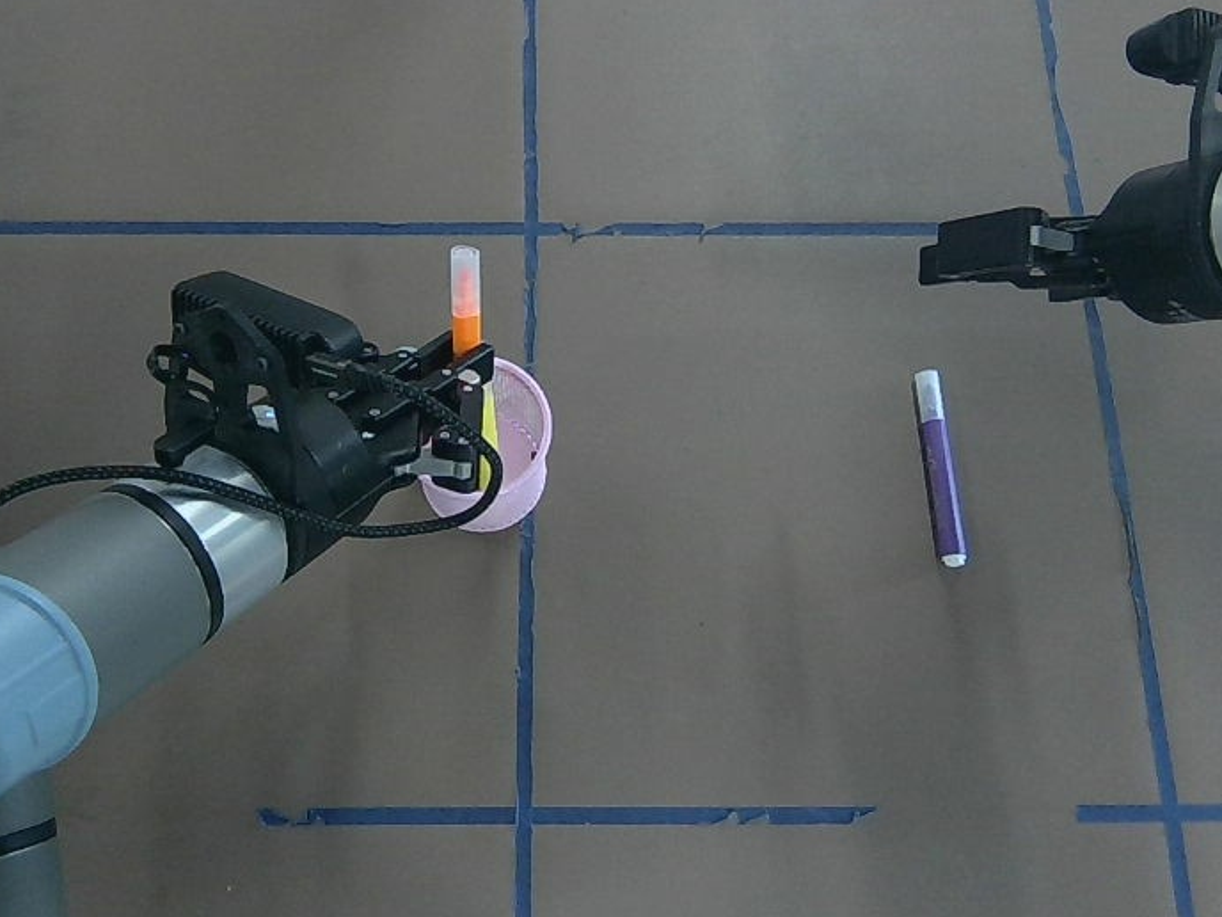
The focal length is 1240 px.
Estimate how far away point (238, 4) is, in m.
0.970
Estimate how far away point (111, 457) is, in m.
0.831
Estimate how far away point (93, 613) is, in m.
0.445
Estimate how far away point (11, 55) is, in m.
0.942
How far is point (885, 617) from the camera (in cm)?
80.0
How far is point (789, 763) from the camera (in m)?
0.768
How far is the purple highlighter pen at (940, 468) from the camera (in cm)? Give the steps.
True size ≈ 13.8 cm
Endpoints: (922, 368), (958, 569)
Size in pixels = √((958 − 922)² + (569 − 368)²) = 204 px
Depth = focal length × true size / size in pixels = 1240 × 13.8 / 204 = 83.9 cm
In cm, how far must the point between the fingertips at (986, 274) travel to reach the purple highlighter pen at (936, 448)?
16.8
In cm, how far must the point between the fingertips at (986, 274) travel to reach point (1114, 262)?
12.9
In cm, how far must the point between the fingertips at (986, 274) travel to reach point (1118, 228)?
13.3
